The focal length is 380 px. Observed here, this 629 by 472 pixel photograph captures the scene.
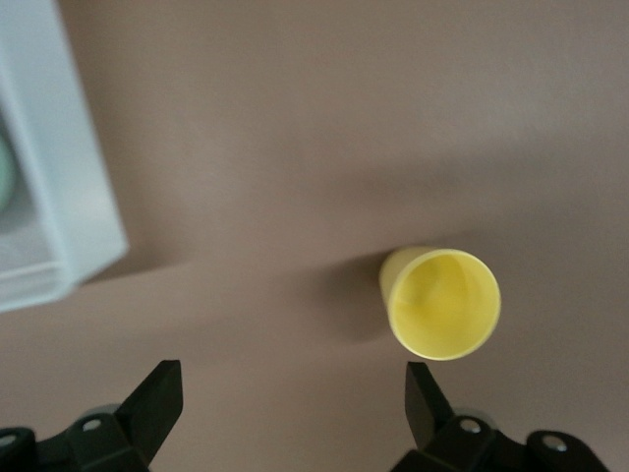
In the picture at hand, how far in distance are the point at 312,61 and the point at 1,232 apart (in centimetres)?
30.0

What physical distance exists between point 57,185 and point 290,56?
7.72 inches

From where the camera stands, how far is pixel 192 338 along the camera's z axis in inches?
13.37

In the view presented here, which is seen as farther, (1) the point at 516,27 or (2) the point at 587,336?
(2) the point at 587,336

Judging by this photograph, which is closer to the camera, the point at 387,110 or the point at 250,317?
the point at 387,110

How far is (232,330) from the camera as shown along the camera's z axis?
1.114 feet

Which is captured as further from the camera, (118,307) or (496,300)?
(118,307)

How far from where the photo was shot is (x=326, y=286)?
1.105 ft

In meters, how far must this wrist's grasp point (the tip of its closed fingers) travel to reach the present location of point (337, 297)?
0.18

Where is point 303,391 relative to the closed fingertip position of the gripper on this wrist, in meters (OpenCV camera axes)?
(-0.003, 0.078, 0.186)

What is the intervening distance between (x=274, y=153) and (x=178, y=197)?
9.0cm

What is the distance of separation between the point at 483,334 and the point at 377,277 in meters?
0.10

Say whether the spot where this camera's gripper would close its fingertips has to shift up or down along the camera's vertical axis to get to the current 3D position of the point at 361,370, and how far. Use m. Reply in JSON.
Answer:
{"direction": "down", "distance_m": 0.057}

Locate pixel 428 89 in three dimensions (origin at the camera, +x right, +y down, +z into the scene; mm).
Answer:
(93, -125, 316)

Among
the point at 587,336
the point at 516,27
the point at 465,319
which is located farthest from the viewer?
the point at 587,336

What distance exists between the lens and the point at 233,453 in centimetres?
35.7

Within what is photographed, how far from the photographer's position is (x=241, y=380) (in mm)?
347

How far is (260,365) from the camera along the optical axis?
345mm

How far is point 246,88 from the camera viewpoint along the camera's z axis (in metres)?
0.31

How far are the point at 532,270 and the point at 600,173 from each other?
0.10 metres

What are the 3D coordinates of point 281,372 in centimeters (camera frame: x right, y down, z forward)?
(-3.3, 12.0, 34.7)

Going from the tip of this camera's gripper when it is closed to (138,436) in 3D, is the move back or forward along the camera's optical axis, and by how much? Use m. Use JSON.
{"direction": "back", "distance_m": 0.049}

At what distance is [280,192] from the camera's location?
324mm

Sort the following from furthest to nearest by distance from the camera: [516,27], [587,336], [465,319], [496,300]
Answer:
[587,336] → [516,27] → [465,319] → [496,300]

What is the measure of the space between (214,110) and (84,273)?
6.28 inches

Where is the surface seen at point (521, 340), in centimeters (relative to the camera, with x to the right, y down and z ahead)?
(18.9, 9.3, 35.1)

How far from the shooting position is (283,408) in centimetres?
35.2
